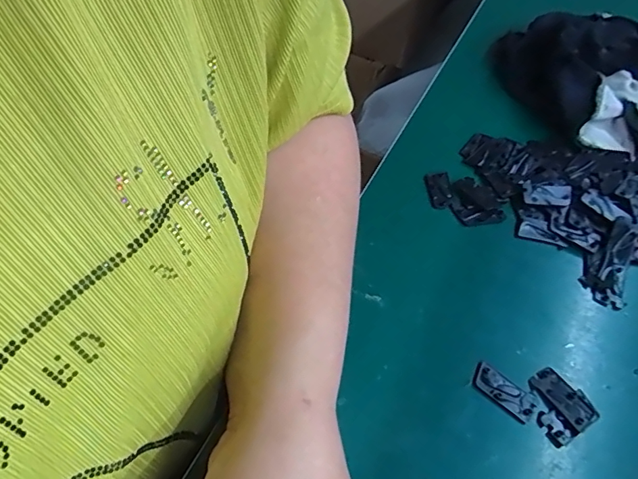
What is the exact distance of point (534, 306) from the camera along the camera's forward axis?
12.26 inches

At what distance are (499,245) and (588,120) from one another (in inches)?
5.73

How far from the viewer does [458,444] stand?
0.844 ft

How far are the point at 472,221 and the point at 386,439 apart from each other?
0.547ft

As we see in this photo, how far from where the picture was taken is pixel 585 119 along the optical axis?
1.301 ft

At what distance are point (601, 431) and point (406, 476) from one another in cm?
11.2

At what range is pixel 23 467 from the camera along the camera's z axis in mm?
142

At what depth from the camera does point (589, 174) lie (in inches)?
14.50

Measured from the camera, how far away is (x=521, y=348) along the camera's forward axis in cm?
29.5

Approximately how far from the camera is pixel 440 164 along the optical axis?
379mm

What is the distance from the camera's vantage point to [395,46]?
104.3 cm

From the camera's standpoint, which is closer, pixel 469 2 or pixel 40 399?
pixel 40 399

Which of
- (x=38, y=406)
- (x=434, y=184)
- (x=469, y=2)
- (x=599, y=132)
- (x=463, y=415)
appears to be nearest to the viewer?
(x=38, y=406)

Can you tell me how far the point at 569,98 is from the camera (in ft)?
1.33

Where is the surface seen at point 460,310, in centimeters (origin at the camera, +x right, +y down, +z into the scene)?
(8.6, 4.4, 30.1)

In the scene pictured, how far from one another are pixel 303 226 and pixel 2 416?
0.487ft

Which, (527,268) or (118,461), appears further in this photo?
(527,268)

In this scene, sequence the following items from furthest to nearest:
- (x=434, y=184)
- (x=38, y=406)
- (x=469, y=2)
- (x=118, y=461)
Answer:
(x=469, y=2), (x=434, y=184), (x=118, y=461), (x=38, y=406)

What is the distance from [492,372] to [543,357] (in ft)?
0.12

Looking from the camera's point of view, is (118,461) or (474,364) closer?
(118,461)

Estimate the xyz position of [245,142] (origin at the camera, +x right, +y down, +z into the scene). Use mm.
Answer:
(-32, -42, 201)

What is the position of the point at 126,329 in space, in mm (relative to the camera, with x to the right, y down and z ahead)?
(-67, 31, 159)

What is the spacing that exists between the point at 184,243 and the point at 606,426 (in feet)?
0.82
